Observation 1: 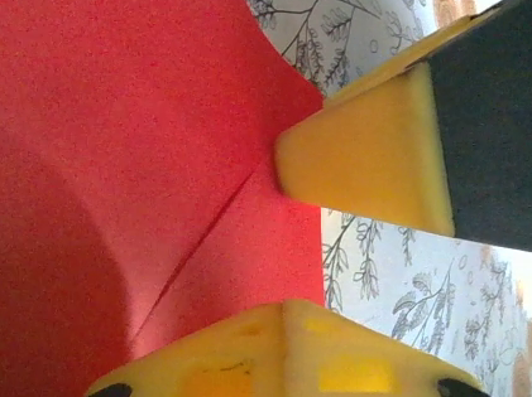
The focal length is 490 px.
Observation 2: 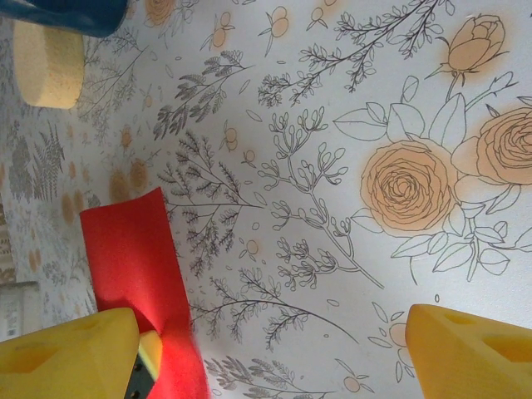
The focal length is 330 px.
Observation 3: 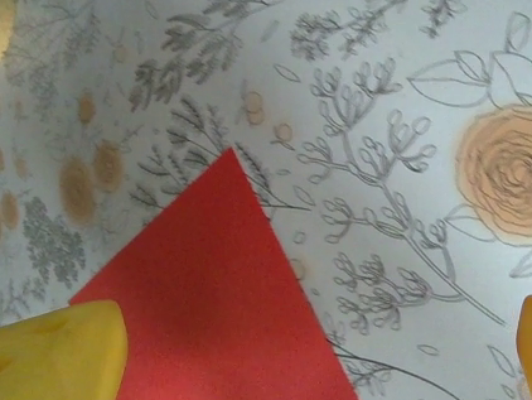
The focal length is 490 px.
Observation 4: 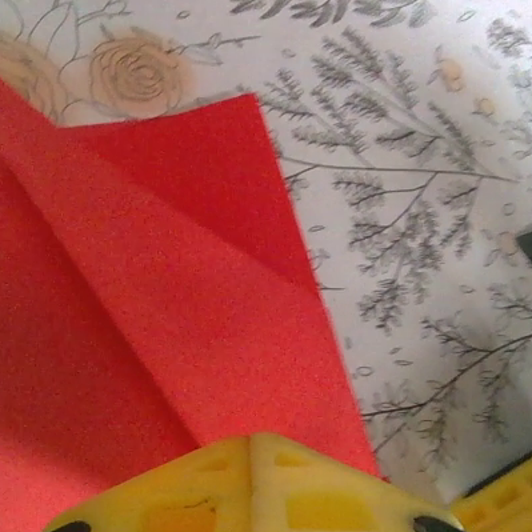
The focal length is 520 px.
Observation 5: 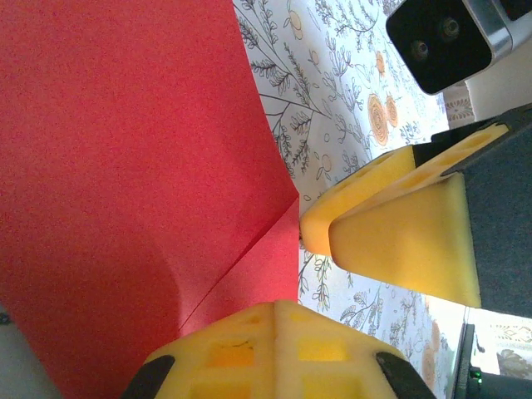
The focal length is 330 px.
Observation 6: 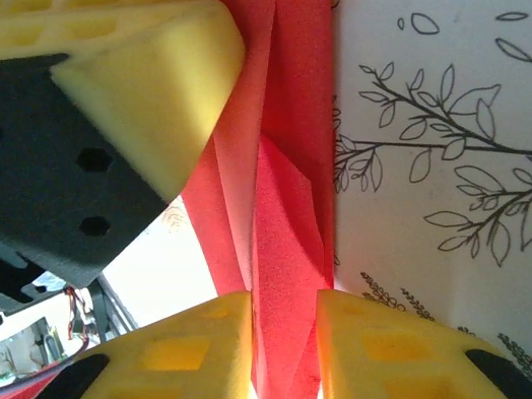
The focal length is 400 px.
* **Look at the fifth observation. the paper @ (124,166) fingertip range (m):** 0.06
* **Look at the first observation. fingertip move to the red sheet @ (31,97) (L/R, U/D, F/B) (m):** 0.04 to the left; 0.05 up; 0.00 forward
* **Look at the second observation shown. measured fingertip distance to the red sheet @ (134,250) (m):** 0.20
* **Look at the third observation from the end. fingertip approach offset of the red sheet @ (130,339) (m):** 0.04
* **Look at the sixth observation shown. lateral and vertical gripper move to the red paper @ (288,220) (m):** 0.00 to the right; 0.02 up
